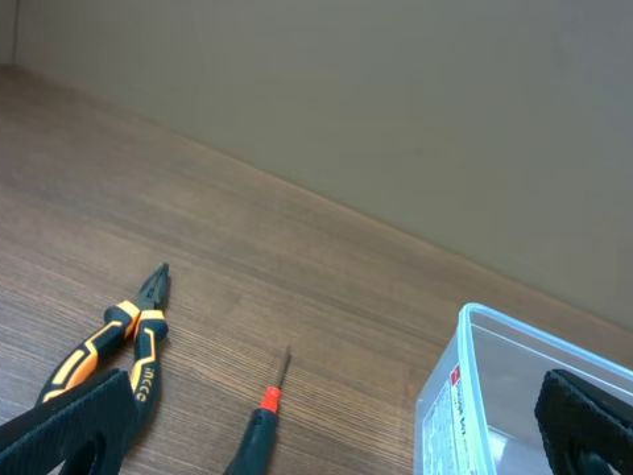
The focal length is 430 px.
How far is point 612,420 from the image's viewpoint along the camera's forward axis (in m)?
0.068

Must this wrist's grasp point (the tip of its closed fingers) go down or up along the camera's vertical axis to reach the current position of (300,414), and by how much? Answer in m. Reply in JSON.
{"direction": "down", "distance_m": 0.089}

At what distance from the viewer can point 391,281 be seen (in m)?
0.495

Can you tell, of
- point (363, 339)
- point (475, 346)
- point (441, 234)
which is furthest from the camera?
point (441, 234)

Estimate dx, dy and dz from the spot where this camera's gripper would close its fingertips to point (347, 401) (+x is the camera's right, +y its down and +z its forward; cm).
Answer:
(1.9, 9.0, 22.7)

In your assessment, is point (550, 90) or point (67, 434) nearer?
point (67, 434)

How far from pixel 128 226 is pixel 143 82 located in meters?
0.307

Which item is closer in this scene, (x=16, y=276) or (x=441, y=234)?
(x=16, y=276)

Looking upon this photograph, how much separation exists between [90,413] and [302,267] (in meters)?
0.376

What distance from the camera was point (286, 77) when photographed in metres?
0.579

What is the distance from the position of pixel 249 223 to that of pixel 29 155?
9.21 inches

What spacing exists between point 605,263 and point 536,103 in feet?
0.855

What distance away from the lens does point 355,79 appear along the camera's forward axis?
0.562 metres

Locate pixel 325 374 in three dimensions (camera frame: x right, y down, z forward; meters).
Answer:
(0.007, 0.108, 0.338)

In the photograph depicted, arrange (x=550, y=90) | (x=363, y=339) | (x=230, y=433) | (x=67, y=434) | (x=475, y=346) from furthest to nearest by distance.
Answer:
(x=550, y=90) > (x=363, y=339) > (x=475, y=346) > (x=230, y=433) > (x=67, y=434)

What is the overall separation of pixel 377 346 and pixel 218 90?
421mm

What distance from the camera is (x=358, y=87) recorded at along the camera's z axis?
56.6cm

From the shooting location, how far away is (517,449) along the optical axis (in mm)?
335

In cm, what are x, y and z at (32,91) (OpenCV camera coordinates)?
(-37.7, -19.4, 58.7)

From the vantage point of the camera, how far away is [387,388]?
13.68 inches

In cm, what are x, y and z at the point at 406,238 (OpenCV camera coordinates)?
(13.2, 0.1, 61.7)

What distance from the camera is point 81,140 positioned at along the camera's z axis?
0.520m

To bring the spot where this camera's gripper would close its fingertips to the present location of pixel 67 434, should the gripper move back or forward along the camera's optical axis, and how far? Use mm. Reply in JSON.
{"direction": "back", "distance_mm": 19}

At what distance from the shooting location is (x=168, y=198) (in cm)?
47.9

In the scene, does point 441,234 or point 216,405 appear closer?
point 216,405

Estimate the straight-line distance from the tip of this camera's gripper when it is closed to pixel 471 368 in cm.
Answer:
17.2

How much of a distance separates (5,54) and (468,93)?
0.649m
